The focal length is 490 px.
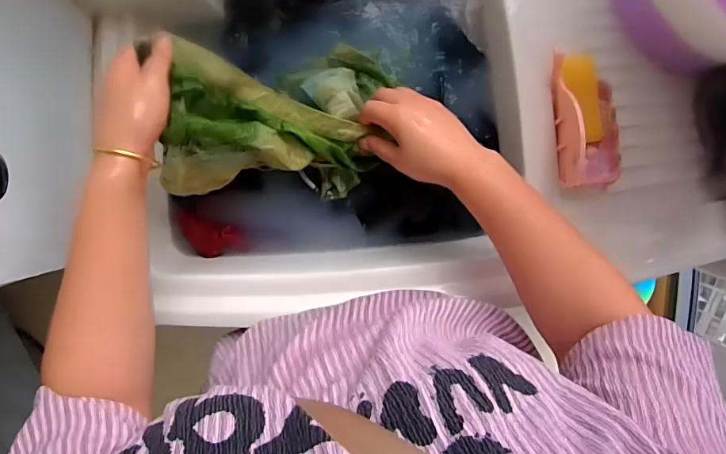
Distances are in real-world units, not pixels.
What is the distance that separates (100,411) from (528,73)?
1.801ft

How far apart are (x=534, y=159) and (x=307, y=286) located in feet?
0.996

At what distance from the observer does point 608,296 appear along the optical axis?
1.246 feet

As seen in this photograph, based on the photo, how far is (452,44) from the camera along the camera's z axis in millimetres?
592

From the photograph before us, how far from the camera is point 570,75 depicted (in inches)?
19.89

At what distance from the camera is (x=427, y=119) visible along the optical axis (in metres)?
0.498

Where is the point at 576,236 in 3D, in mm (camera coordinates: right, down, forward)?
(196, 16, 418)

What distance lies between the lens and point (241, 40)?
1.922 feet

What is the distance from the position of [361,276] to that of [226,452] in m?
0.363

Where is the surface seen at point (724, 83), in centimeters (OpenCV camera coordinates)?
(49.6, -15.4, 50.1)

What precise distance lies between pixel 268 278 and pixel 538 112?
376 mm

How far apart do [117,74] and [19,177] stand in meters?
0.143

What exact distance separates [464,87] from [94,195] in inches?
17.89

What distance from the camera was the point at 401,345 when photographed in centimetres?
36.4

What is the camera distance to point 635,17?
0.525 m

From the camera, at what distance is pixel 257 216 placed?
0.605 metres

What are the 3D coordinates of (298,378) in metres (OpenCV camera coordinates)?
(-0.047, 0.122, 0.372)

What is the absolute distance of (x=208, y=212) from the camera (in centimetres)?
59.2
